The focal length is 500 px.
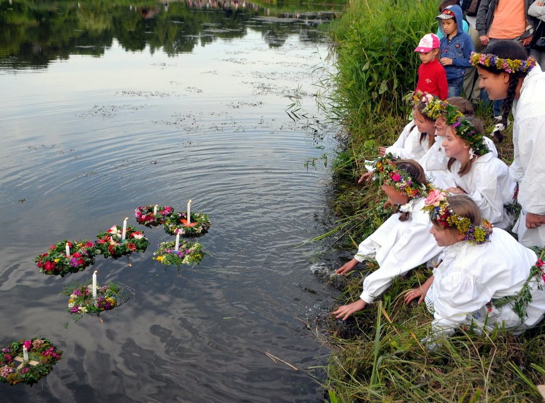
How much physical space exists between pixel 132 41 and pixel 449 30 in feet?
58.7

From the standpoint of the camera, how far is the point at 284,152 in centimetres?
968

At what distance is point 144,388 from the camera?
4.06 m

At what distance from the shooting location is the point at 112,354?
4426mm

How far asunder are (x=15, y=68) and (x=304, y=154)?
11296 millimetres

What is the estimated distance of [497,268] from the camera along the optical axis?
346cm

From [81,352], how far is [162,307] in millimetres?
900

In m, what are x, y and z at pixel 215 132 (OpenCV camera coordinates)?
(-1.25, -1.51, 10.82)

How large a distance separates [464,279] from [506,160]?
3.24 meters

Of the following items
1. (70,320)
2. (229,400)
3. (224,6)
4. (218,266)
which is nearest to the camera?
(229,400)

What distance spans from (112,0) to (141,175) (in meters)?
30.6

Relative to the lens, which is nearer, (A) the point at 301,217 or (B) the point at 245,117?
(A) the point at 301,217

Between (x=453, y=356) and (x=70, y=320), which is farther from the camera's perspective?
(x=70, y=320)

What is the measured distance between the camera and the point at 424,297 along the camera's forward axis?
13.8 ft

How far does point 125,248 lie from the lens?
604 cm

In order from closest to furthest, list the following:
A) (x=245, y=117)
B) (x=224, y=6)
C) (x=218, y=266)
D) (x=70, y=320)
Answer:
(x=70, y=320)
(x=218, y=266)
(x=245, y=117)
(x=224, y=6)

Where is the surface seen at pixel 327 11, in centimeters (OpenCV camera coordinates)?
(367, -1261, 3291)

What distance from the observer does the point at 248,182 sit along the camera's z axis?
8.12 m

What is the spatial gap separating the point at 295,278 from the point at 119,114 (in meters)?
7.98

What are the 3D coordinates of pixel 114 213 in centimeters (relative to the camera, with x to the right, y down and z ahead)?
(-226, 17, 707)

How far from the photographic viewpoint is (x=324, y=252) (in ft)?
19.9

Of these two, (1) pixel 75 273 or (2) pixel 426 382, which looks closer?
(2) pixel 426 382

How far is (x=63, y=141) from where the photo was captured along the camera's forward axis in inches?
393
